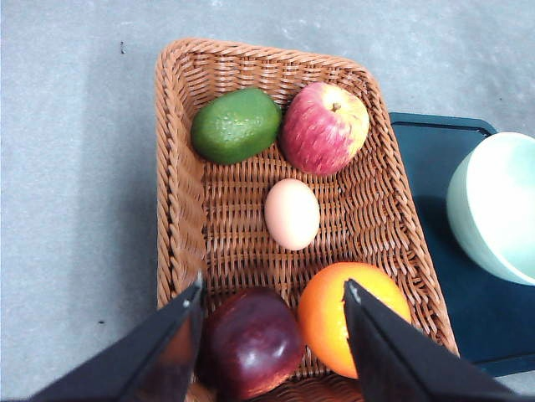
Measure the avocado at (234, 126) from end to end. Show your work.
Actual size: about 7.6 cm
Edge pixels: (194, 147), (277, 105)
Size in pixels = sqrt((277 - 194)^2 + (147 - 105)^2) = 93 px
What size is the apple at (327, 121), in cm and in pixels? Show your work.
Actual size: about 7.7 cm
Edge pixels: (303, 171), (344, 89)
Size in pixels = sqrt((344 - 303)^2 + (171 - 89)^2) = 92 px
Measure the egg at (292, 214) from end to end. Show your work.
Actual size: about 5.8 cm
Edge pixels: (292, 178), (292, 249)
Size in pixels = 249 - 178 = 71 px
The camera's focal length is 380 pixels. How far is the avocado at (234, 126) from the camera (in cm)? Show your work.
Distance from the camera = focal length * actual size / size in pixels = 380 * 7.6 / 93 = 31.1 cm
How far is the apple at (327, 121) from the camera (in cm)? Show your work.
Distance from the camera = focal length * actual size / size in pixels = 380 * 7.7 / 92 = 31.8 cm
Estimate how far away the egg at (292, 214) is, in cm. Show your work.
Distance from the camera = focal length * actual size / size in pixels = 380 * 5.8 / 71 = 31.0 cm
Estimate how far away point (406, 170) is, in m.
0.403
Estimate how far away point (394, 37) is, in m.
0.495
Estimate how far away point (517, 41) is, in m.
0.576
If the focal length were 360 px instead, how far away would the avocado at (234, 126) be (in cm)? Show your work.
Distance from the camera = focal length * actual size / size in pixels = 360 * 7.6 / 93 = 29.4 cm
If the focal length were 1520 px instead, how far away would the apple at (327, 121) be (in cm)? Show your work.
Distance from the camera = focal length * actual size / size in pixels = 1520 * 7.7 / 92 = 127.2 cm
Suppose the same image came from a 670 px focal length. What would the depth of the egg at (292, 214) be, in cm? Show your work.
Distance from the camera = focal length * actual size / size in pixels = 670 * 5.8 / 71 = 54.7 cm
